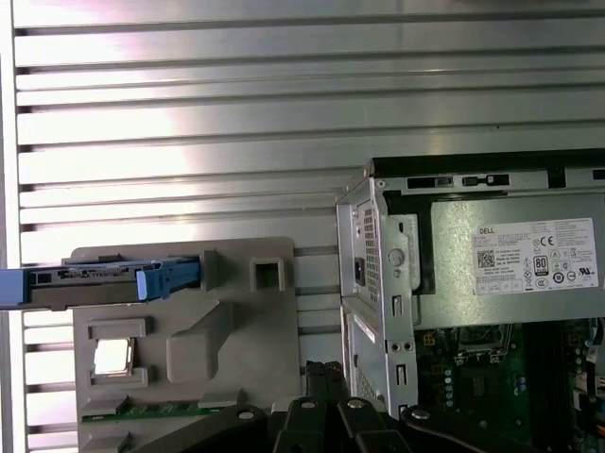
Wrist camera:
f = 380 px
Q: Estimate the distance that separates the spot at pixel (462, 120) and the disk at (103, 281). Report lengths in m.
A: 0.361
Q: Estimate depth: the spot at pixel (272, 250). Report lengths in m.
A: 0.370
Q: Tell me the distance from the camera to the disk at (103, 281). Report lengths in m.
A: 0.218
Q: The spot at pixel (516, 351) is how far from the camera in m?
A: 0.362
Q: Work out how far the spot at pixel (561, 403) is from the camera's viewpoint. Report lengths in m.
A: 0.360
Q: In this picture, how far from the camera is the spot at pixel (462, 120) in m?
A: 0.388
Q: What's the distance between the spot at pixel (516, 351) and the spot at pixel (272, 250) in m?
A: 0.259
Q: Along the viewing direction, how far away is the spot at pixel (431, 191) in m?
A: 0.214
